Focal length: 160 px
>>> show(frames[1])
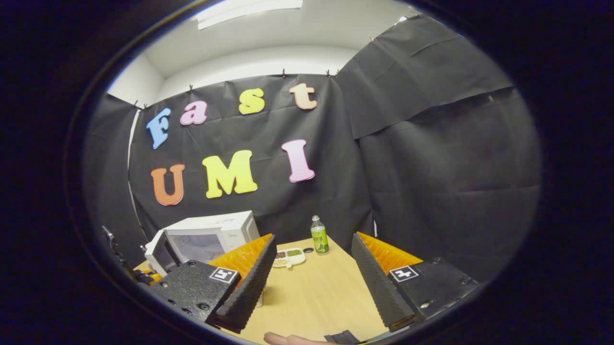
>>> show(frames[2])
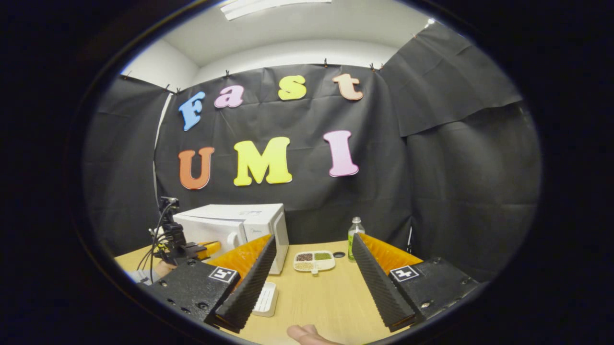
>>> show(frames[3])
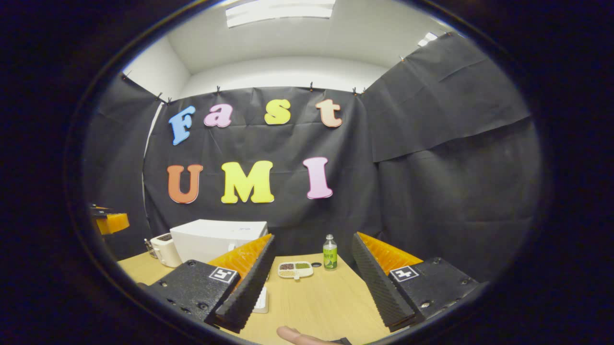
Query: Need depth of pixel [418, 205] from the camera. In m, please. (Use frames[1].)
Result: 0.594 metres
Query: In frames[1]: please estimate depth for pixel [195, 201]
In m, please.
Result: 0.764 metres
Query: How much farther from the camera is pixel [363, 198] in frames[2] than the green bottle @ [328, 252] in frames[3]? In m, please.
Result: 0.256 metres
